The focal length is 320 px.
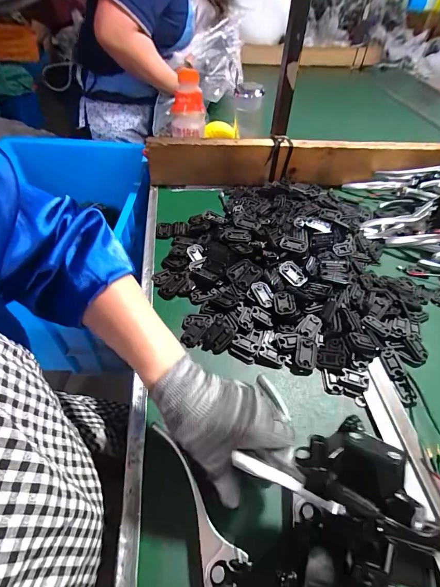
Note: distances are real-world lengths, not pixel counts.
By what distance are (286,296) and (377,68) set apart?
1.794 metres

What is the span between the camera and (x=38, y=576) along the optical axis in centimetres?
17.8

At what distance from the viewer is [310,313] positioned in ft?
1.429

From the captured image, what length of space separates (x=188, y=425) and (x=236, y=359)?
0.149m

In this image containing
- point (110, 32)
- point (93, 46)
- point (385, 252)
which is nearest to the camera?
point (385, 252)

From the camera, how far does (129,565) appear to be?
0.255 m

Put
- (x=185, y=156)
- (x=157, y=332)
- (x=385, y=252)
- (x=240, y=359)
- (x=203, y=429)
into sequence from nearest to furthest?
(x=203, y=429) → (x=157, y=332) → (x=240, y=359) → (x=385, y=252) → (x=185, y=156)

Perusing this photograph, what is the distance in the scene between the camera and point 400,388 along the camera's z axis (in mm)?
376

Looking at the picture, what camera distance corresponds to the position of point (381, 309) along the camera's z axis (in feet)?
1.435

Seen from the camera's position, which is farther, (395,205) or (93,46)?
(93,46)

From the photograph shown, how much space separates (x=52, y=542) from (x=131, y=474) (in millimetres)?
123

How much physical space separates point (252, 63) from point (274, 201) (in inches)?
49.05

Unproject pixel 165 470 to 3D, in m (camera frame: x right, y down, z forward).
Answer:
(-0.053, 0.172, 0.308)

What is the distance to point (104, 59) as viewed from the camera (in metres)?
0.924

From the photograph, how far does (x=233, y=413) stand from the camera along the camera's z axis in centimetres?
26.7

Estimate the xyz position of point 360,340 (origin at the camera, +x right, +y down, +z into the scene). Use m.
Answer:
(0.174, 0.059, 0.394)

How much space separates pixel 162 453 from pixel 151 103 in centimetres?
97.2

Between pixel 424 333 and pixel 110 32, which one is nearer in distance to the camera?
pixel 424 333

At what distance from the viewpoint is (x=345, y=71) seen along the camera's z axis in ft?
5.332

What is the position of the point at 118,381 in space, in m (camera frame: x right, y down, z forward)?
(-0.215, 0.189, 0.685)

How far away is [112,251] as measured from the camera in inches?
13.04

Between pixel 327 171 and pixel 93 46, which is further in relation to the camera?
pixel 93 46

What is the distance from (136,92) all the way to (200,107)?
1.426 feet
